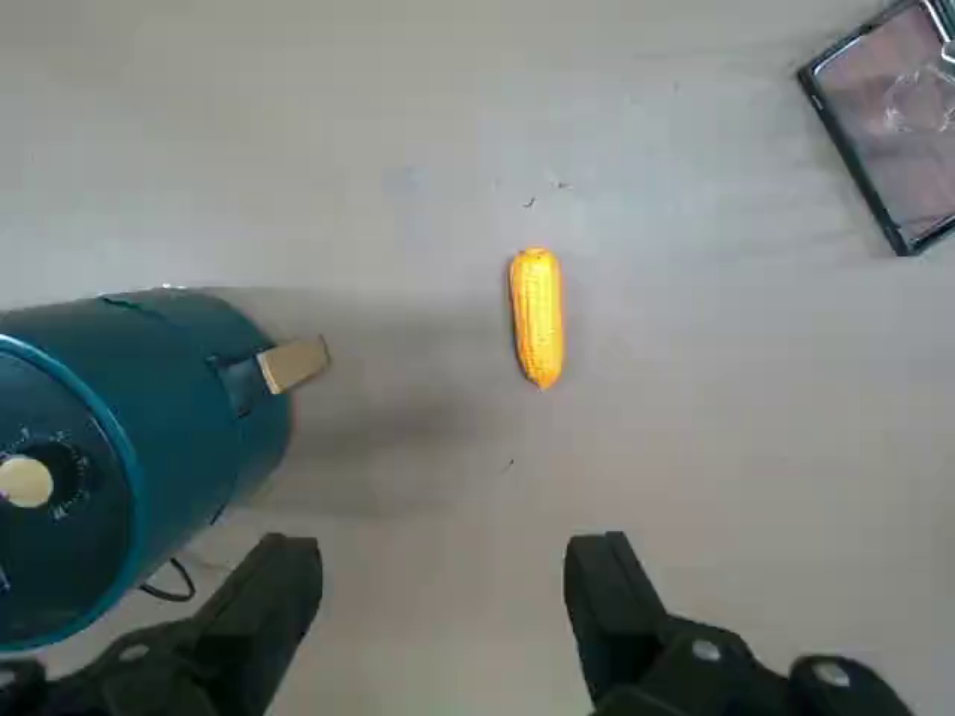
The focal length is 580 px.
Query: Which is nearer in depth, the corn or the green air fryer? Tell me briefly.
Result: The green air fryer sits closer.
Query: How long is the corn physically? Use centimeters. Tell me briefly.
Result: My estimate is 13.3 centimetres.
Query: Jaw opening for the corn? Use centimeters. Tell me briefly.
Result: Something like 4.9 centimetres.
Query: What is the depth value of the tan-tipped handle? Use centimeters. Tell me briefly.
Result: Roughly 50.4 centimetres from the viewpoint.
